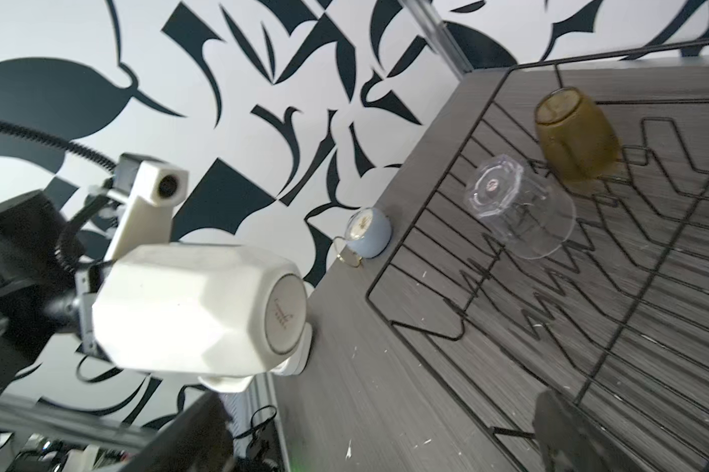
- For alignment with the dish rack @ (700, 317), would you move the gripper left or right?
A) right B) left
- A
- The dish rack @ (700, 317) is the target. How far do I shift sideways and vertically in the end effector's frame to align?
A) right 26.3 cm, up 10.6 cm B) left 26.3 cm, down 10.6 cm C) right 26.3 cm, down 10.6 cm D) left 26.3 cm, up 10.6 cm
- C
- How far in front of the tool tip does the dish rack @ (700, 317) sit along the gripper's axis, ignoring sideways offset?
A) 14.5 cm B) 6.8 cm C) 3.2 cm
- A
